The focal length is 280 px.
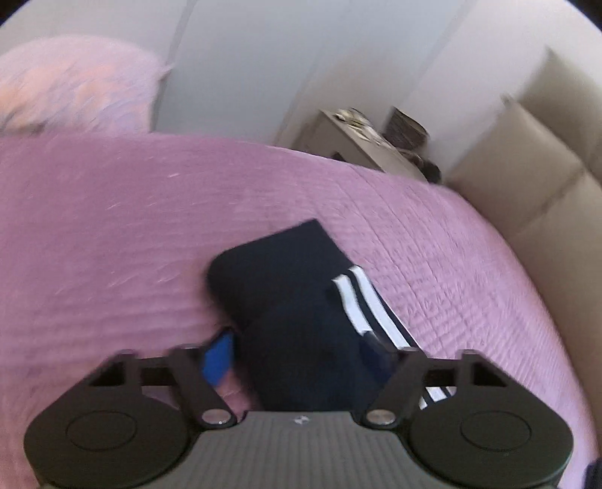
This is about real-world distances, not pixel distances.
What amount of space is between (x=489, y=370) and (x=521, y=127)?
2.577 ft

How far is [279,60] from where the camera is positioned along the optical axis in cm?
72.8

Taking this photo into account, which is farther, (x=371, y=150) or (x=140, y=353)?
(x=371, y=150)

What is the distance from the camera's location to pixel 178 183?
0.682 feet

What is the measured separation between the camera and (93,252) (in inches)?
5.56

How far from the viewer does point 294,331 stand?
0.155 metres

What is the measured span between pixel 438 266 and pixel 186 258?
0.912 feet

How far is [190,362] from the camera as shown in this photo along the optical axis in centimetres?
8.6

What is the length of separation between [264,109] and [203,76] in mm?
251

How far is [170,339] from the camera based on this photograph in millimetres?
137

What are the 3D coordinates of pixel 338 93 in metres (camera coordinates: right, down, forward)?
(0.137, -0.650, 0.900)

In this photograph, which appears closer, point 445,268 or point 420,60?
point 445,268

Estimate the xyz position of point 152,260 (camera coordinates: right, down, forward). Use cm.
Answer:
(-9.2, -0.5, 15.9)

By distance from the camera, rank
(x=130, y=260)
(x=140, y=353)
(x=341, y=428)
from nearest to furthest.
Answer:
(x=341, y=428) < (x=140, y=353) < (x=130, y=260)

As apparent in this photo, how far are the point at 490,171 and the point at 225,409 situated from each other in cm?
77.1

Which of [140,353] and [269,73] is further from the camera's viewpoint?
[269,73]

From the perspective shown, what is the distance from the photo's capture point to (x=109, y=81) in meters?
0.269

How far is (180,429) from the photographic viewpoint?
54mm

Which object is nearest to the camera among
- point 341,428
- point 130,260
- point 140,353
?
point 341,428

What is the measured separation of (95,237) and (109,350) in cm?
7.7

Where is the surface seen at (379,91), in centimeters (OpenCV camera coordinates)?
(31.0, -70.8, 93.8)

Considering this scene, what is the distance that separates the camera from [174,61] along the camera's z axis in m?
0.592

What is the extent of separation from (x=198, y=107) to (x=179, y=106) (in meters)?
0.061
